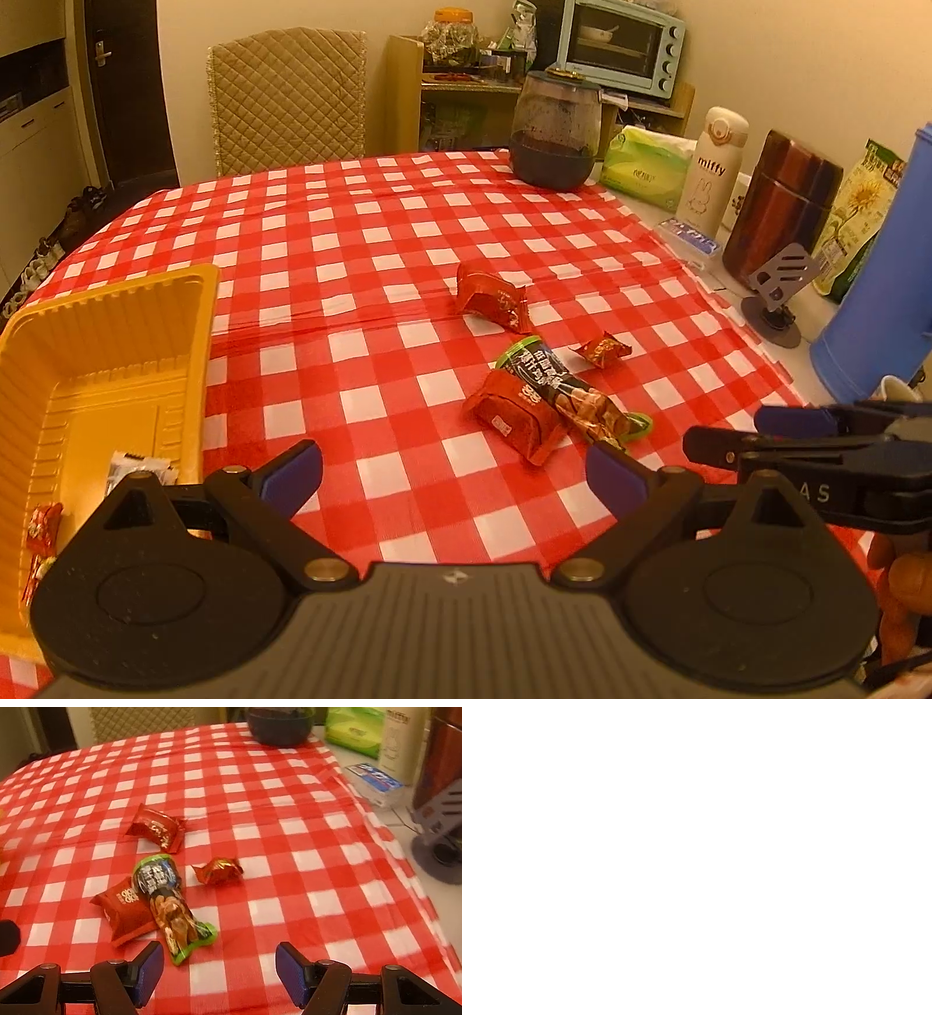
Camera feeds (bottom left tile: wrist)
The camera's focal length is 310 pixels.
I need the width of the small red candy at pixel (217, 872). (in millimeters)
Approximately 27 millimeters.
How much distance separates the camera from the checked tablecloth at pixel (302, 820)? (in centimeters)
Looks like 34.6 centimeters.
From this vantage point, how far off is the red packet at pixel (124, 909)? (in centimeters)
It's roughly 25.3 centimeters from the lens.
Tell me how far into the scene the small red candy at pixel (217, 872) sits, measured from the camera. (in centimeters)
It's 28.3 centimeters away.
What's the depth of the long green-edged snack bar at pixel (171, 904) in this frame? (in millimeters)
That's 244 millimeters.
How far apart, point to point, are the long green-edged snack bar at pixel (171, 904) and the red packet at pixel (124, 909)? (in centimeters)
About 4.3 centimeters, straight-line.
